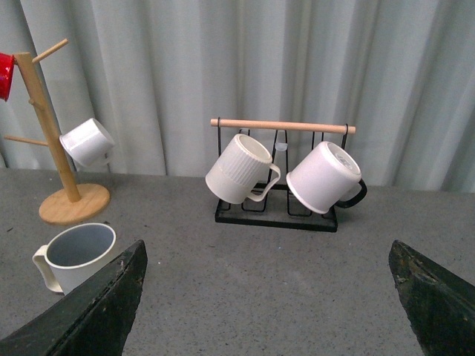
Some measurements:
Check whether the cup at <245, 161> sits less than 80 cm away from the jaw tips. Return JSON.
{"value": true}
